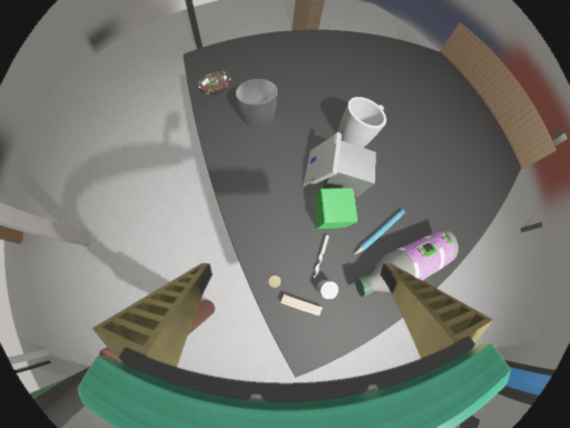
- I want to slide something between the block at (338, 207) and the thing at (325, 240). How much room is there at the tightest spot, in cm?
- 1.1 cm
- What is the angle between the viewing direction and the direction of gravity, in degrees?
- 14 degrees
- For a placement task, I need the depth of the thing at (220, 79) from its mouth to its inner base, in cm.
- 2.0 cm
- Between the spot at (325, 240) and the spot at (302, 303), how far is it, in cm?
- 10.4 cm
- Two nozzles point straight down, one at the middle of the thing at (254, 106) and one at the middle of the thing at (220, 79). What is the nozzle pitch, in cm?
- 14.9 cm
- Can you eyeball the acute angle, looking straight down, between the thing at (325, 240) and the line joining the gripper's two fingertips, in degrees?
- 72 degrees
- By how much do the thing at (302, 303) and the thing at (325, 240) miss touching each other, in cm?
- 4.1 cm
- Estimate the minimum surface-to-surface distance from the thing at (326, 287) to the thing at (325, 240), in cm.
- 1.0 cm
